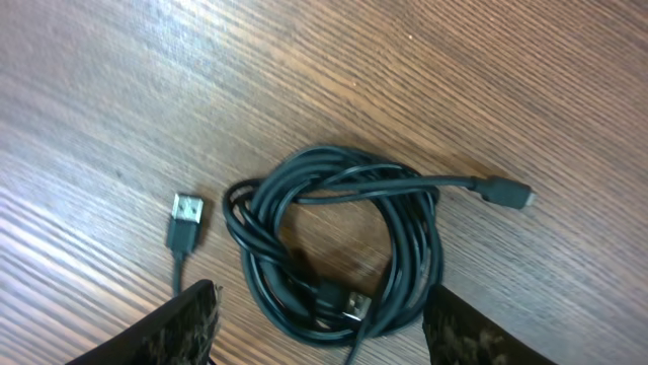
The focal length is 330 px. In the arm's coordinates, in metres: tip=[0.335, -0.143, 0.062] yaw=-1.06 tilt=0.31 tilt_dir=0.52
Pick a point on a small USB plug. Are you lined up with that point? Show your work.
Small USB plug: at (183, 236)
Where the gripper would land: (322, 228)
Error right in the picture ≈ -0.068 m
Error up in the picture ≈ -0.003 m
Picture right, in the arm's axes = (cos(yaw), sin(yaw)) = (cos(-1.06), sin(-1.06)) = (0.489, -0.872)
Picture up, in the arm's axes = (-sin(yaw), cos(yaw)) = (0.872, 0.489)
Move = error right × picture right + error up × picture up = -0.068 × (0.489, -0.872) + (-0.003) × (0.872, 0.489) = (-0.036, 0.058) m
Target = tip + move = (0.335, -0.143) + (-0.036, 0.058) = (0.299, -0.085) m
Distance to move = √((-0.036)² + 0.058²) = 0.068 m
Lined up (within 0.02 m)? 0.068 ≥ 0.02, so no
